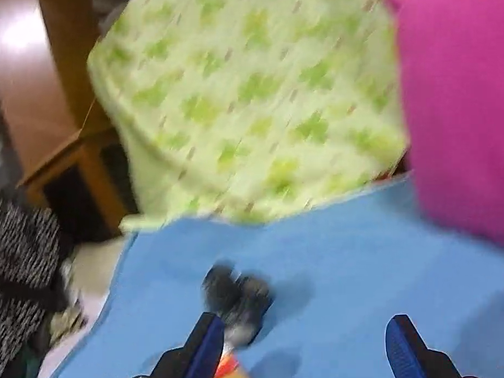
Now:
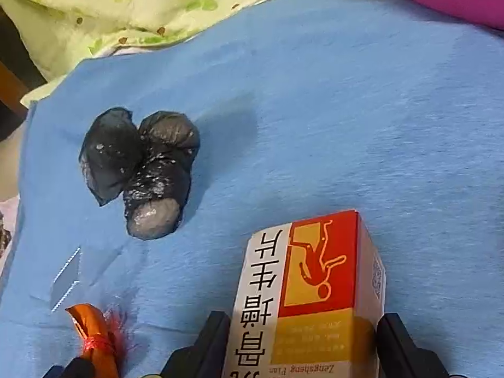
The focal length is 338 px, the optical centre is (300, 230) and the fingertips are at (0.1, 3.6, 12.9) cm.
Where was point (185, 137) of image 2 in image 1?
[266, 292]
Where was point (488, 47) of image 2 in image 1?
[468, 247]
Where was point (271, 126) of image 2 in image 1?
[320, 295]
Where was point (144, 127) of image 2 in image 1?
[242, 279]
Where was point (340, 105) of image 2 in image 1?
[366, 285]
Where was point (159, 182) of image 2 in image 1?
[247, 314]
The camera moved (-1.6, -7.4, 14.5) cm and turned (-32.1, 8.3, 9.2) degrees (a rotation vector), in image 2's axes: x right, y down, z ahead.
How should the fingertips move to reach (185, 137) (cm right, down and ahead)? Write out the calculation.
Match in image 1: (266, 292)
Lens distortion: too large to triangulate
Depth ~ 27.0 cm
Right of the camera ~ -9.8 cm
Down from the camera ~ -8.0 cm
Offset = (right, down, depth) - fingertips = (-9.8, -8.0, 27.0) - (0.1, 3.6, 12.9) = (-9.9, -11.6, 14.1) cm
If I closed now, would that point be between the fingertips? no
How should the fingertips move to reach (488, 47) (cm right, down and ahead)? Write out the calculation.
Match in image 1: (468, 247)
Lens distortion: too large to triangulate
Depth ~ 21.9 cm
Right of the camera ~ 15.8 cm
Down from the camera ~ -15.3 cm
Offset = (right, down, depth) - fingertips = (15.8, -15.3, 21.9) - (0.1, 3.6, 12.9) = (15.7, -18.9, 9.0) cm
If I closed now, would that point be between the fingertips? no
